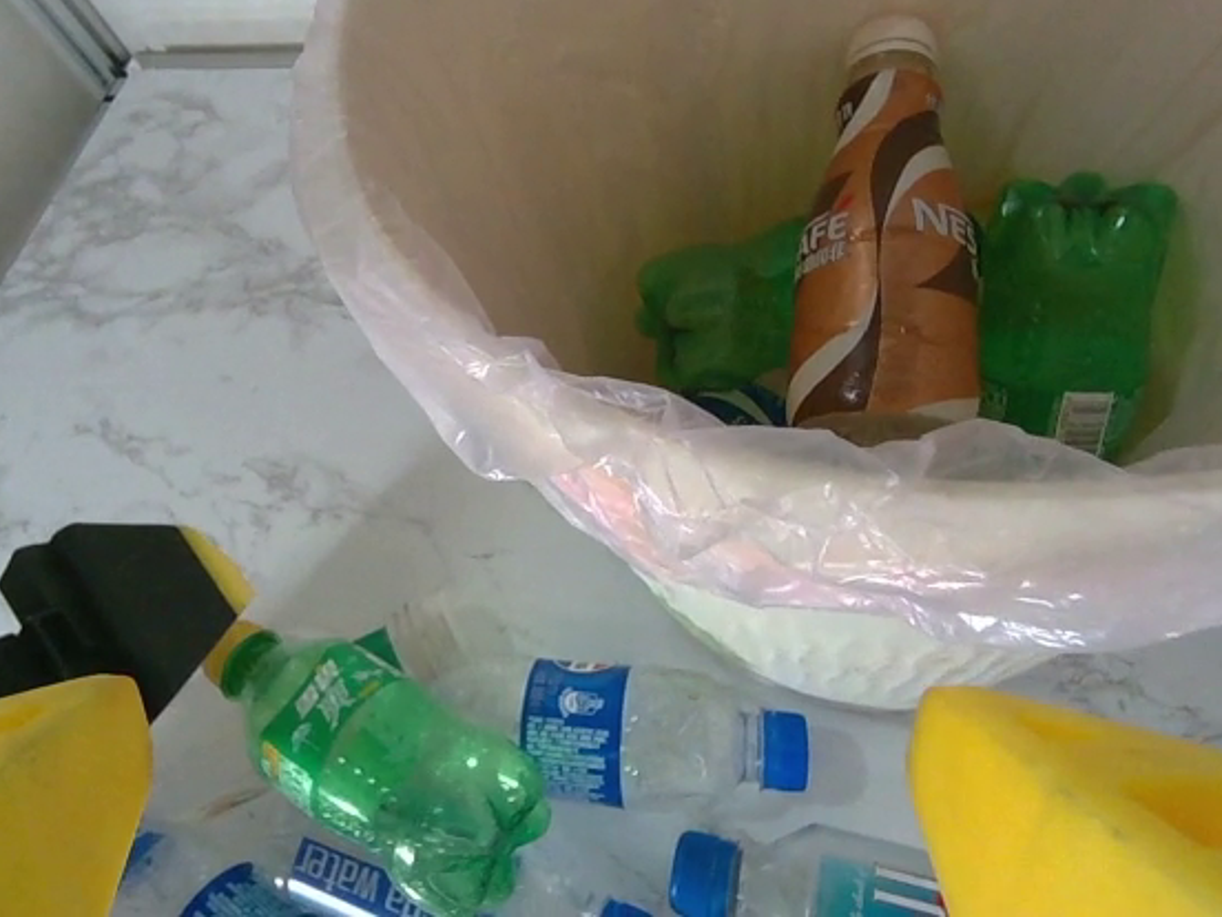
Input: Would the left-right distance between the green bottle at pixel (370, 756) and the white cap at pixel (886, 32) start shrinking if the green bottle at pixel (370, 756) rolled toward the right of the picture?
Output: Yes
Input: If a robot asked for the item further left, in the camera's view, chose wrongly, which did it take, the green bottle at pixel (370, 756) or the white cap at pixel (886, 32)?
Output: The white cap
